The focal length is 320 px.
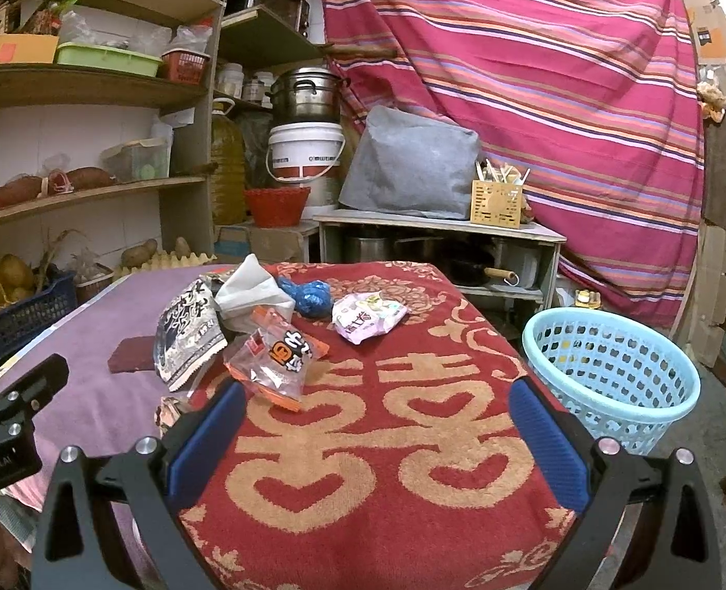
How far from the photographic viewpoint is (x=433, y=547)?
0.437 feet

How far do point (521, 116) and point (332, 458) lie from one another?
1.28 m

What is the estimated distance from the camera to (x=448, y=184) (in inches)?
35.74

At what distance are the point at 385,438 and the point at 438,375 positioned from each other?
9.8 cm

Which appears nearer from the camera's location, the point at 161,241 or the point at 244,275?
the point at 244,275

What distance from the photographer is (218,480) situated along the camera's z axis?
0.571 ft

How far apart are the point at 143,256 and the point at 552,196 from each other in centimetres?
147.6

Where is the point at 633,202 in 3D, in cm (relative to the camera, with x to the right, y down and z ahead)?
(113.3, -38.0, 94.0)

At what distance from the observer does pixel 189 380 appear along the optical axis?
0.28 meters

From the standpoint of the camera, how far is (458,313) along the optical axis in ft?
1.39

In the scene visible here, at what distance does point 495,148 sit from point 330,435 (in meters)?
1.19

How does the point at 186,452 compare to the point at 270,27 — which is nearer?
the point at 186,452

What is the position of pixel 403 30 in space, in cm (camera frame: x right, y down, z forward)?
(15.4, -109.6, 98.2)

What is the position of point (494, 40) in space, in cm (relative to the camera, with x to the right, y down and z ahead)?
(51.2, -100.7, 88.2)

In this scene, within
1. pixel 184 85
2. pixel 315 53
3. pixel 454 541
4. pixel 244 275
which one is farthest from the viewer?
pixel 315 53

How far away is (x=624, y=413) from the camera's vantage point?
0.19m

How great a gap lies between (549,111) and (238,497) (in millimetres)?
1416

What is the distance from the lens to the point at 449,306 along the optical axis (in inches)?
17.78

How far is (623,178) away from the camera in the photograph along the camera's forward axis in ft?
3.02

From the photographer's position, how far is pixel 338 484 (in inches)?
7.11

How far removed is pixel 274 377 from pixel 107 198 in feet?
3.11

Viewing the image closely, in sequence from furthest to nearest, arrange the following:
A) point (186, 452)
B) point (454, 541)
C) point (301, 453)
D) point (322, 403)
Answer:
point (322, 403) → point (301, 453) → point (454, 541) → point (186, 452)

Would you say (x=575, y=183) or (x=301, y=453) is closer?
(x=301, y=453)
